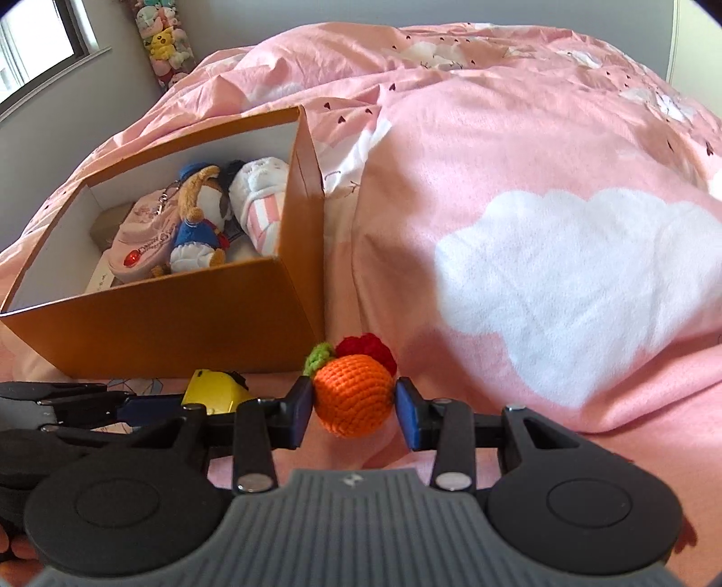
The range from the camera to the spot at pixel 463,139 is 22.4 cm.
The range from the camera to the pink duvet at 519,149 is 18.1 cm.
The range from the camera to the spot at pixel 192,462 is 6.3 cm.
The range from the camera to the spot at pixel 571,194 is 14.1 cm.
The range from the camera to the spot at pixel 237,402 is 17.7 cm.
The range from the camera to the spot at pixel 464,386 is 17.8 cm.
